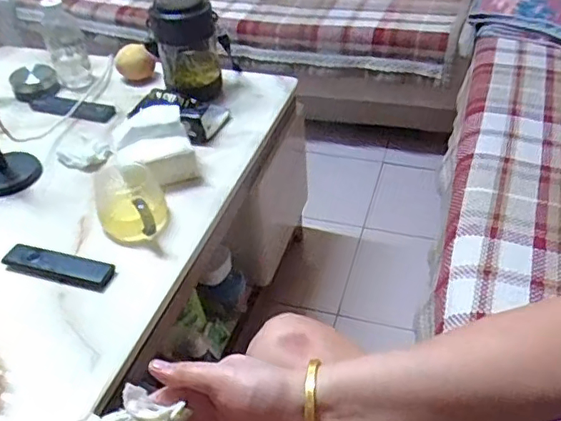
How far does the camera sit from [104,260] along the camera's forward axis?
79.7 cm

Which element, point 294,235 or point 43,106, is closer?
point 43,106

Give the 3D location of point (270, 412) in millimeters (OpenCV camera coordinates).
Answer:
(-7, 142, 388)

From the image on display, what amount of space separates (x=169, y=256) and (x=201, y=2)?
19.07 inches

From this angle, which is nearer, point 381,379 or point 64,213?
point 381,379

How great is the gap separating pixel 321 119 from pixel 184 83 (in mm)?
774

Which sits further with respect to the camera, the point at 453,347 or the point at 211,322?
the point at 211,322

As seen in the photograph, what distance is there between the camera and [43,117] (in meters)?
1.087

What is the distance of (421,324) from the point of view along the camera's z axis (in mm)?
941

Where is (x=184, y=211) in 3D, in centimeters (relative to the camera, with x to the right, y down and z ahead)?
(-14.7, 0.3, 85.9)

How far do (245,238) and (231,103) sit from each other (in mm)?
262

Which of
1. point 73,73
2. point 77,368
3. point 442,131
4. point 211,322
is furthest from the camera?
point 442,131

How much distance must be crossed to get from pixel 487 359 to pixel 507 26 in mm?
1364

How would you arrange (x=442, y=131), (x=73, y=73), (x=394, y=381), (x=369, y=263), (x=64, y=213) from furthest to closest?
(x=442, y=131) → (x=369, y=263) → (x=73, y=73) → (x=64, y=213) → (x=394, y=381)

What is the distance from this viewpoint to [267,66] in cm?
158.9

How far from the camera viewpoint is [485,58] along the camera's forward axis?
4.666 feet

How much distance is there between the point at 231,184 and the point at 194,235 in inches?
5.56

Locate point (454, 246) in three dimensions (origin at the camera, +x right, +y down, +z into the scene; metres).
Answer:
(0.277, 0.057, 0.867)

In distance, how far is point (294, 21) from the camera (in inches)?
62.02

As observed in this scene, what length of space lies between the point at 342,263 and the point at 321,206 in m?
0.374

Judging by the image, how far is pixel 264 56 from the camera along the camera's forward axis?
5.178ft

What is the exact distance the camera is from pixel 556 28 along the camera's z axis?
1.448 metres

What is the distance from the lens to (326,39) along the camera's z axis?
4.966 ft
